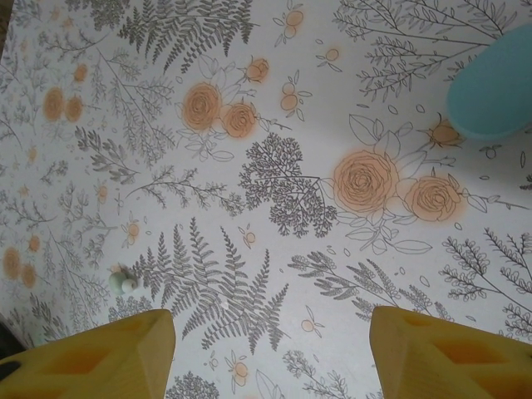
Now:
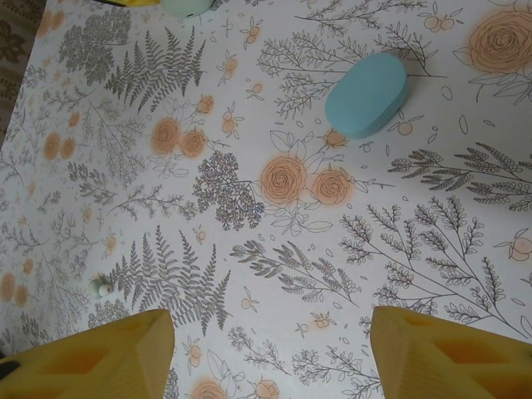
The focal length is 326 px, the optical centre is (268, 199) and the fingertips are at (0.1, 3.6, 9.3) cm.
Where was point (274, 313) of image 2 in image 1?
[344, 341]
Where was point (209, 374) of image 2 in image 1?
[258, 396]
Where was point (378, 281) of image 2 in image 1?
[492, 325]
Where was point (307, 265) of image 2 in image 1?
[393, 292]
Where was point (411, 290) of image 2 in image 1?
out of view
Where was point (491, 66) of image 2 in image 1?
out of view
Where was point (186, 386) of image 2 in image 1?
out of view
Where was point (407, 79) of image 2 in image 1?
out of view
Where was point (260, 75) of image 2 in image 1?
[337, 36]
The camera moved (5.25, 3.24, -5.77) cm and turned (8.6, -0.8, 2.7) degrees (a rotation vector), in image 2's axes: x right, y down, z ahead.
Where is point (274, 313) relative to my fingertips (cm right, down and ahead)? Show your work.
Same point in image 1: (344, 341)
Lens distortion: small
With the camera's turn undone = (344, 341) rotated by (-8.6, 0.8, -2.7) degrees = (364, 400)
Shift in x = 364 − 274 = 90 px
Pixels from centre = 364 − 268 = 96 px
Depth = (focal length × move right − pixels from centre × move ahead) / shift = (326 × 5.25 − 96 × (-5.77)) / 90 = (1711.5 − (-553.92)) / 90 = 2265.42 / 90 = 25.2 cm
Right of the camera = (x − centre x) × depth / focal length = (274 − 268) × 25.2 / 326 = 0.5 cm
Down from the camera = (y − centre y) × depth / focal length = (313 − 199) × 25.2 / 326 = 8.8 cm
From the fingertips = (right, down, depth) − fingertips = (0.5, 8.8, 25.2) − (0.1, 3.6, 9.3) = (0.4, 5.2, 15.9) cm
If I closed now, would that point be between the fingertips? no
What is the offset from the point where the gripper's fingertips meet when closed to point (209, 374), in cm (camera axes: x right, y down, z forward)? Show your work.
Same point in image 1: (258, 396)
Lens distortion: small
With the camera's turn undone = (258, 396) rotated by (-8.6, 0.8, -2.7) degrees = (273, 470)
Shift in y = 470 − 374 = 96 px
Pixels from centre = 470 − 199 = 271 px
Depth = (focal length × move down − pixels from centre × move ahead) / shift = (326 × 3.24 − 271 × (-5.77)) / 96 = (1056.24 − (-1563.67)) / 96 = 2619.91 / 96 = 27.3 cm
Right of the camera ≈ -5.0 cm
Down from the camera ≈ 14.8 cm
From the fingertips = (right, down, depth) − fingertips = (-5.0, 14.8, 27.3) − (0.1, 3.6, 9.3) = (-5.1, 11.2, 18.0) cm
If I closed now, would that point be between the fingertips? no
